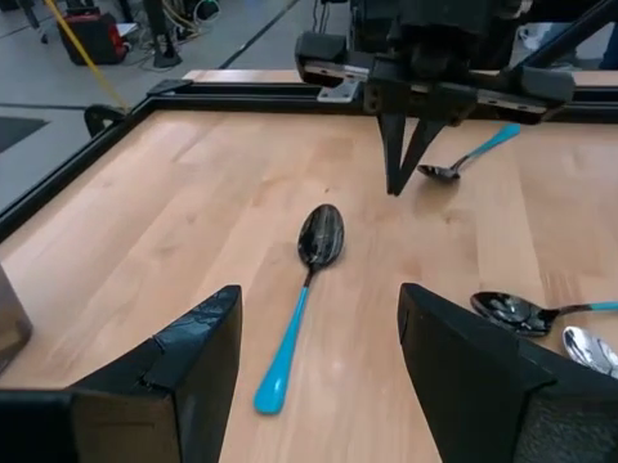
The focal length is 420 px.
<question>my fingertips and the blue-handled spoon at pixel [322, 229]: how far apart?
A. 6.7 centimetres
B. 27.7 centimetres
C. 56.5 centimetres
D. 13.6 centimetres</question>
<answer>B</answer>
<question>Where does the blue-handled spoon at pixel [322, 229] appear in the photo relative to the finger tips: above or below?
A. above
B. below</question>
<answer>A</answer>
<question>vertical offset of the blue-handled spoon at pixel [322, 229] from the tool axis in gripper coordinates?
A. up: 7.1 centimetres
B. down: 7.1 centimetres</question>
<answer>B</answer>
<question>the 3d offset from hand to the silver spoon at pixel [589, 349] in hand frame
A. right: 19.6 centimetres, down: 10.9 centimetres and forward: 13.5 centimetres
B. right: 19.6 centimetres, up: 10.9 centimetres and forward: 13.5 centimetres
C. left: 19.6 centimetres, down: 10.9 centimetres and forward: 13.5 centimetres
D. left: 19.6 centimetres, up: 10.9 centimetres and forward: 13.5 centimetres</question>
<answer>A</answer>
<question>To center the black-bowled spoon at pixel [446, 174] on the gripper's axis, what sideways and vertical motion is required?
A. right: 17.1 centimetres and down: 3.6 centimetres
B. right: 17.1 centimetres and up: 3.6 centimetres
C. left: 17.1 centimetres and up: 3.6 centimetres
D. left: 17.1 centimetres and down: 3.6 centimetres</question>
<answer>A</answer>
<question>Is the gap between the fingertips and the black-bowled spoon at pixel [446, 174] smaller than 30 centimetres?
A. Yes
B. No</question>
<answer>B</answer>
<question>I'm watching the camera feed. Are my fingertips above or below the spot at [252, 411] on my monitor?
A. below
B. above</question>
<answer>B</answer>
